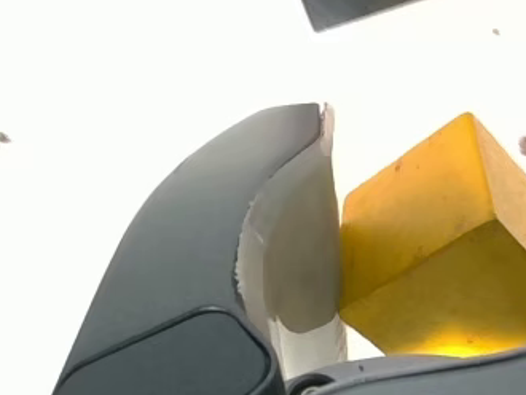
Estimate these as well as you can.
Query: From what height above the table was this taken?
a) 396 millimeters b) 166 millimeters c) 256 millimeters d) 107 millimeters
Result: c) 256 millimeters
